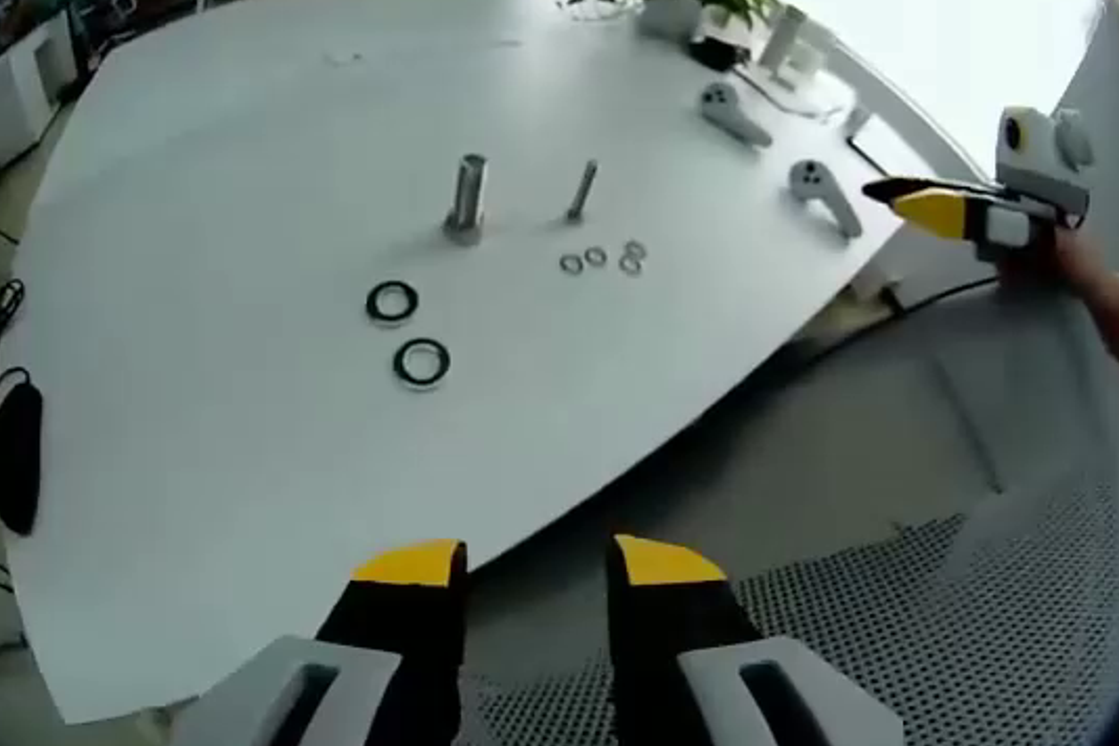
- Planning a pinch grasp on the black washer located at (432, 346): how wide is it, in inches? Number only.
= 1.3
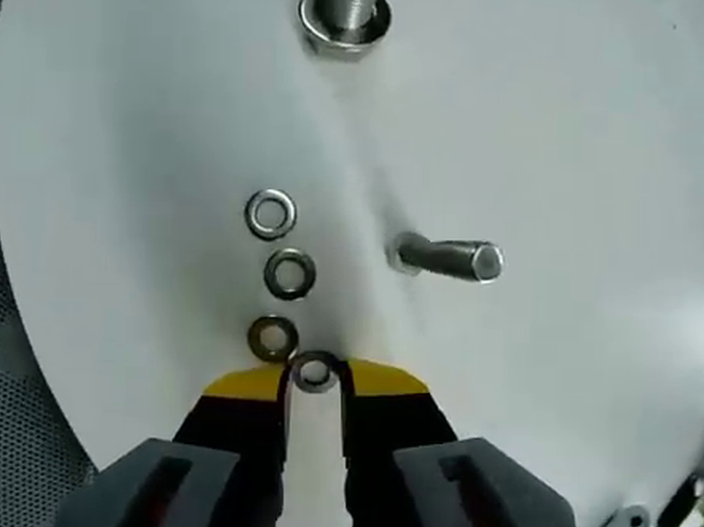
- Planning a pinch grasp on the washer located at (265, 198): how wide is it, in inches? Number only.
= 0.8
